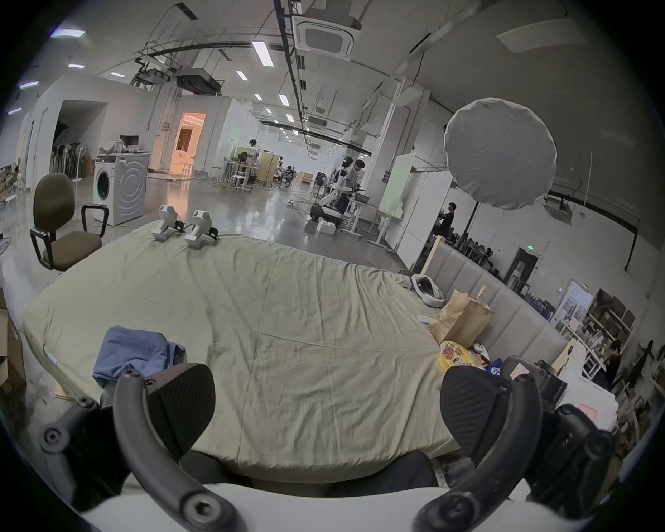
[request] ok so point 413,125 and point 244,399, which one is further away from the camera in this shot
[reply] Point 413,125.
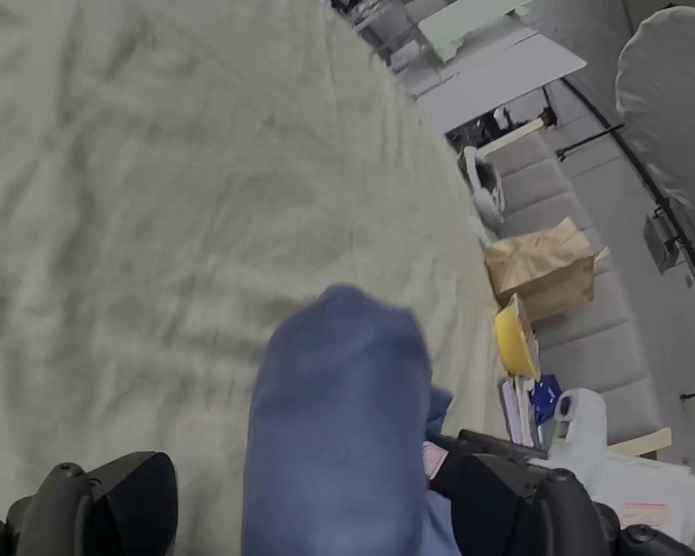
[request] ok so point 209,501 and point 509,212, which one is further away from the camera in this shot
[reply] Point 509,212.
